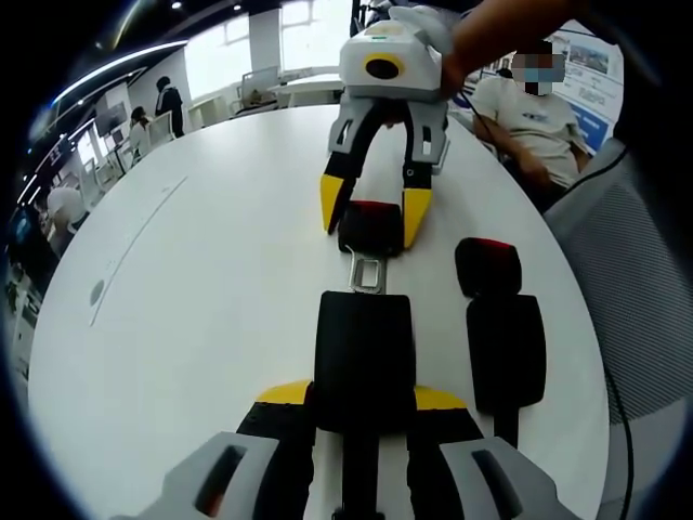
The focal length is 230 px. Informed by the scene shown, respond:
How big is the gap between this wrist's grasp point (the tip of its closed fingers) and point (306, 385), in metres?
0.03

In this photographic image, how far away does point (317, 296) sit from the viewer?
0.16 metres

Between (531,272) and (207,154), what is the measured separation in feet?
1.88

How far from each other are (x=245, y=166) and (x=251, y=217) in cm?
14.7

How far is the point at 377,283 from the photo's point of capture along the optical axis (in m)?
0.17

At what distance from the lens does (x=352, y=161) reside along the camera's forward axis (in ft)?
0.58

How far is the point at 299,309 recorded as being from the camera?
0.507ft

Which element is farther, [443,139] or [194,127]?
[194,127]

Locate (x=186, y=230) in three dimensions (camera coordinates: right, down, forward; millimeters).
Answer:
(-196, -54, 206)

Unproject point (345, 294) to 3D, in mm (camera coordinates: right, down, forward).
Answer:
(-6, 10, 129)

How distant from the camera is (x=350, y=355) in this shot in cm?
10.4

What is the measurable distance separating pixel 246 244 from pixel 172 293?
8.6 centimetres

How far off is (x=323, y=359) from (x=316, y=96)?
2.24 metres

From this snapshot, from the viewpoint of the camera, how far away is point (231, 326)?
144 millimetres

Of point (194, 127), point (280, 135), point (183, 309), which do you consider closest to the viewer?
point (183, 309)

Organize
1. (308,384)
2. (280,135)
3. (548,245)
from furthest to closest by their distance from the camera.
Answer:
(280,135) > (548,245) > (308,384)

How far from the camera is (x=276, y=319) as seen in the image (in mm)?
149

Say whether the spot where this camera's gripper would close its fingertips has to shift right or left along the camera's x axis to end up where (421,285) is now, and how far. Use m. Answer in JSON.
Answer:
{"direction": "right", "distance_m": 0.045}

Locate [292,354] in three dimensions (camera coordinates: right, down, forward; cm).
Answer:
(-4.0, 4.9, 13.5)

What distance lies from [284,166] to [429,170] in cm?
21.2

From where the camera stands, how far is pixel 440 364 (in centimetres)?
13.2

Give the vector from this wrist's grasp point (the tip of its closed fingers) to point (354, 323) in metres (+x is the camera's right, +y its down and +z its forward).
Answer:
(-0.005, -0.034, 0.003)

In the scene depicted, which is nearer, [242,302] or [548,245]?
[242,302]

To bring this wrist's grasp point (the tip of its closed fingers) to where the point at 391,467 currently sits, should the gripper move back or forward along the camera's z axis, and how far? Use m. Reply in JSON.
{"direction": "back", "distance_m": 0.021}

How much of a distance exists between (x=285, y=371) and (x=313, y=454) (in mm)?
55

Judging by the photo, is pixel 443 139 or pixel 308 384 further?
pixel 443 139

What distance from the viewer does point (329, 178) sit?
0.18 m
